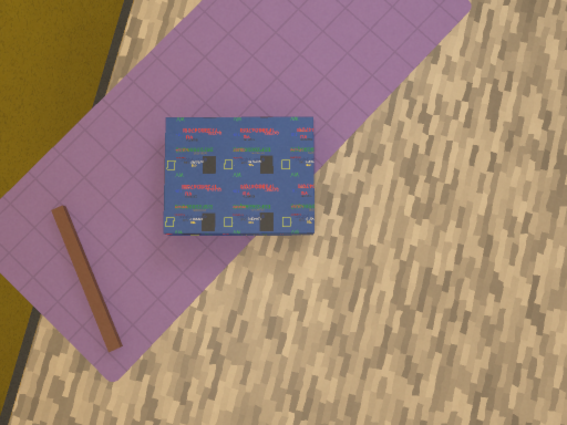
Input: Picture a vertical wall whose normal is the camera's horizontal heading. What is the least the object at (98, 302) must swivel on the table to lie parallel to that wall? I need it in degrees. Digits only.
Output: 66
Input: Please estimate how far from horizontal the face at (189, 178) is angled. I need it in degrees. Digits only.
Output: 0
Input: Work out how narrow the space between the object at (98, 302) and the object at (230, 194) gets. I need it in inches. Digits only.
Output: 4
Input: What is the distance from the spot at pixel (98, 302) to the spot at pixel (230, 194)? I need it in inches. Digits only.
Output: 8
